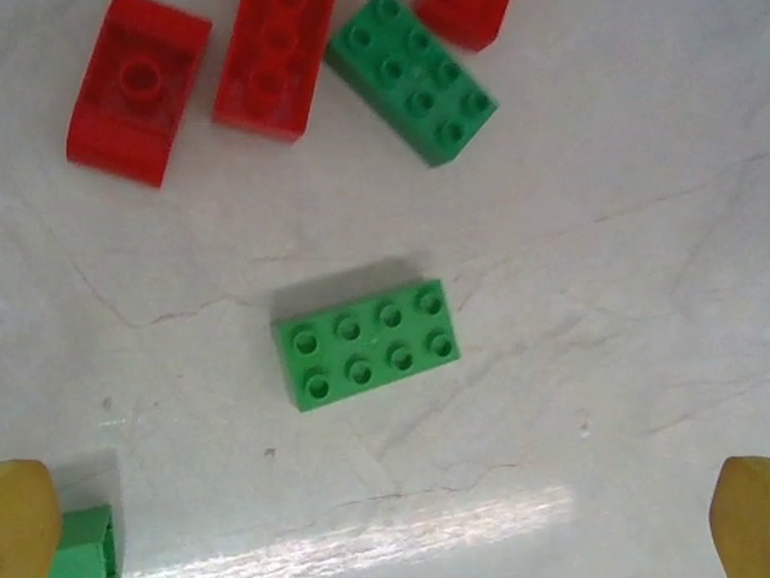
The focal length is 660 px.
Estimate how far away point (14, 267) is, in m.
0.22
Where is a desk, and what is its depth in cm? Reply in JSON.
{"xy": [687, 262], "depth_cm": 30.3}
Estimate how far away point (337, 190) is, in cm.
25.4
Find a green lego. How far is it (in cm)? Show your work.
Pixel: (365, 342)
Edge pixels: (285, 368), (450, 321)
Span in pixels = sqrt((450 - 285)**2 + (368 - 321)**2) = 172 px
True span ~ 6.3 cm
Distance from the camera = focal length * true span / span in pixels = 660 * 6.3 / 172 = 24.2 cm
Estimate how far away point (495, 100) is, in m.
0.28
